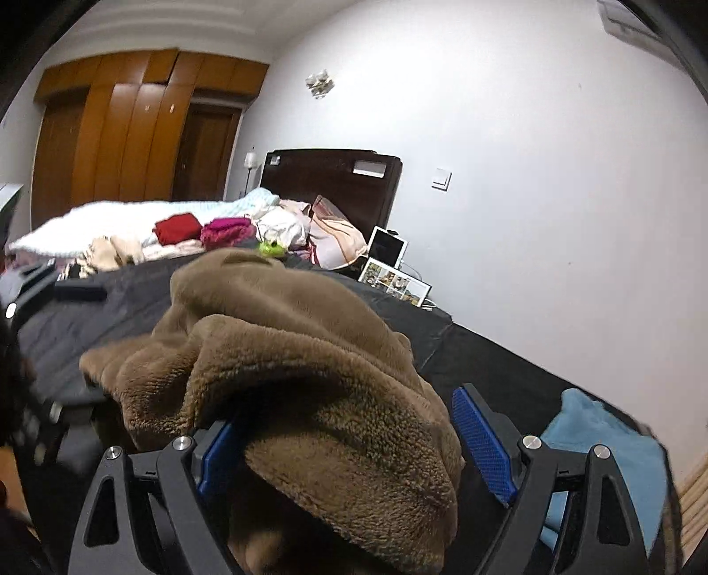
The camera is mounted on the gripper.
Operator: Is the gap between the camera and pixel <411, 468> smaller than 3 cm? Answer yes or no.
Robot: no
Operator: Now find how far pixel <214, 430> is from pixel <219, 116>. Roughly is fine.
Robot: 453 cm
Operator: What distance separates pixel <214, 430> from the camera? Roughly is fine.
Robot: 7 cm
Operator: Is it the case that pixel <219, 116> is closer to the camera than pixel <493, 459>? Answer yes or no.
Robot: no
